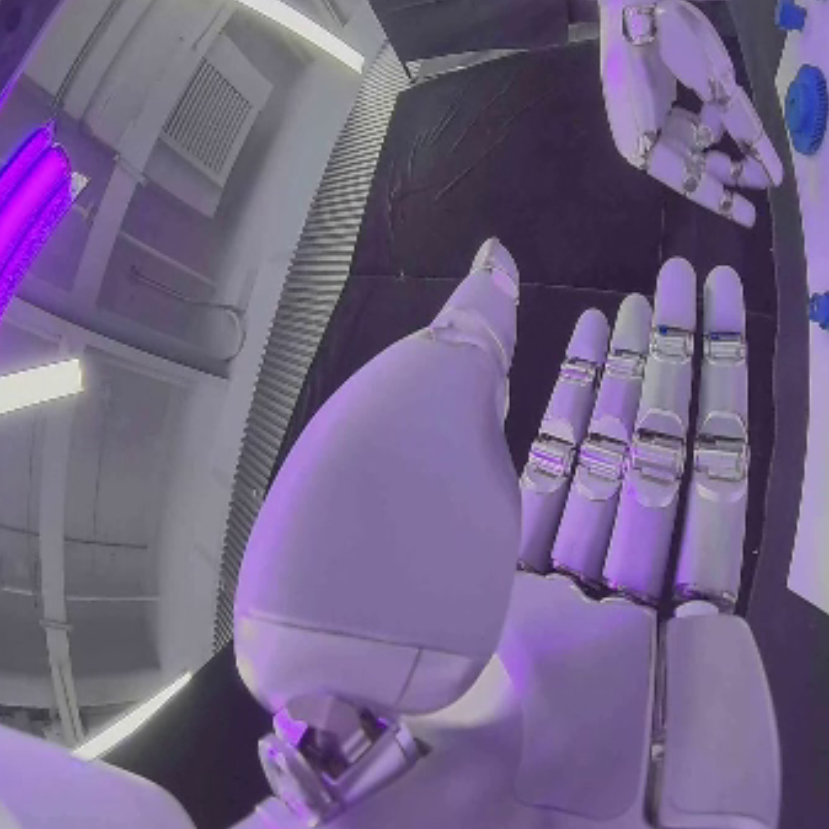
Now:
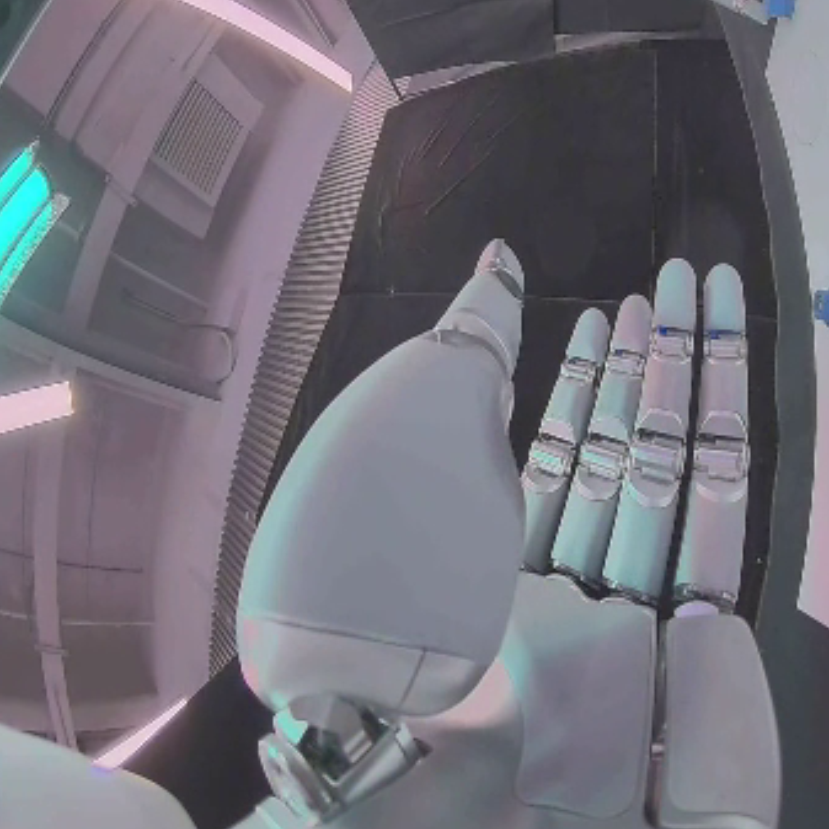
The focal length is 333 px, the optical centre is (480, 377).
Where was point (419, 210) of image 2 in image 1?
[430, 194]
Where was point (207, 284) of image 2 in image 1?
[216, 263]
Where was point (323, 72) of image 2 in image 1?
[333, 53]
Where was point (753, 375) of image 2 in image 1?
[753, 373]
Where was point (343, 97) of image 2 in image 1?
[353, 78]
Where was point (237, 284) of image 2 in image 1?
[246, 263]
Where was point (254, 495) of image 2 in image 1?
[262, 473]
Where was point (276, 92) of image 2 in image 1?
[286, 72]
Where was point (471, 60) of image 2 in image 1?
[483, 46]
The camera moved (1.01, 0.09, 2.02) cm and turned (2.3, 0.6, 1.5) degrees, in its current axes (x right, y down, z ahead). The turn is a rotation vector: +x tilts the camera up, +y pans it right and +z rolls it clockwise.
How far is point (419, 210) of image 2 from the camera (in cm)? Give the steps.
Match in image 1: (430, 194)
Lens distortion: too large to triangulate
Depth by eye ≈ 106.0 cm
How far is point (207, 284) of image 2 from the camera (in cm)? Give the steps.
Match in image 1: (216, 263)
Lens distortion: too large to triangulate
Depth by eye ≈ 150.7 cm
